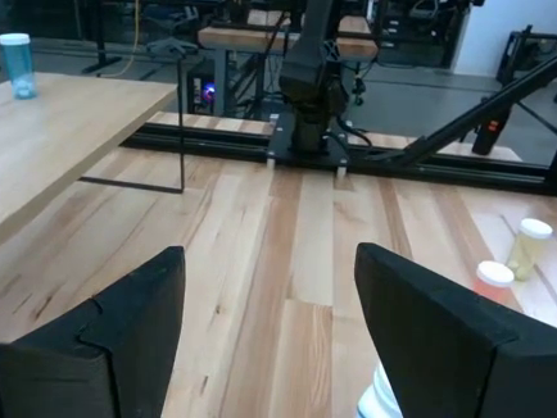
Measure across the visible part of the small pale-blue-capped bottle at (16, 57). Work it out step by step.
Actual size ~ 6.2 cm
Endpoints: (13, 34), (22, 97)
Size in pixels = sqrt((22 - 13)**2 + (97 - 34)**2) = 64 px
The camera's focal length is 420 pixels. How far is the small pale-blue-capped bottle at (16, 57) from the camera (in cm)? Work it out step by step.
Distance from the camera = focal length * actual size / size in pixels = 420 * 6.2 / 64 = 40.7 cm
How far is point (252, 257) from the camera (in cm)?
44.7
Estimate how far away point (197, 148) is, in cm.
67.3
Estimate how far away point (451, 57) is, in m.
3.948
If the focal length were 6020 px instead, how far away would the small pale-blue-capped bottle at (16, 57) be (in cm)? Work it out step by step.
Distance from the camera = focal length * actual size / size in pixels = 6020 * 6.2 / 64 = 583.2 cm
